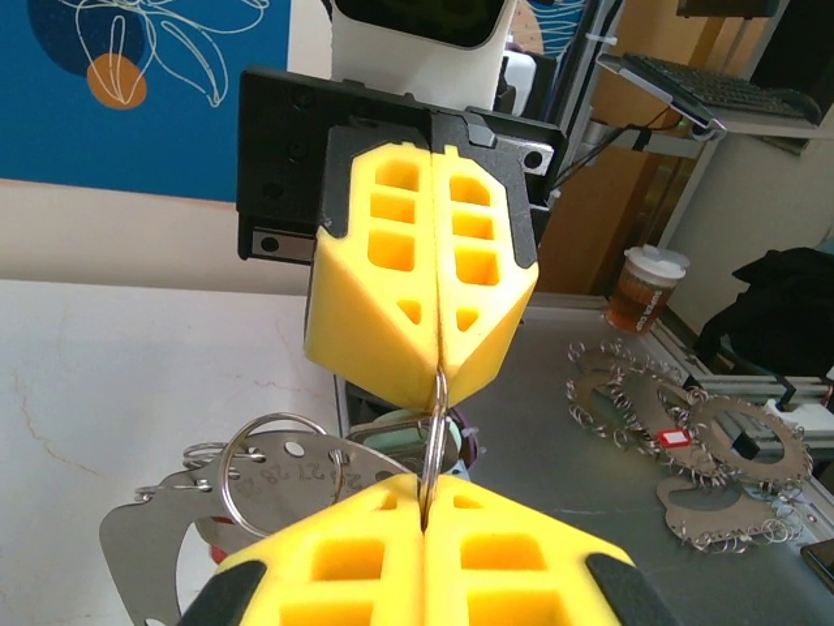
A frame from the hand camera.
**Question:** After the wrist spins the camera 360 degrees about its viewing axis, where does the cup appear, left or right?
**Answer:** right

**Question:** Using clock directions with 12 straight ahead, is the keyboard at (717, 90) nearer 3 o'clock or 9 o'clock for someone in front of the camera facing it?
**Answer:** 9 o'clock

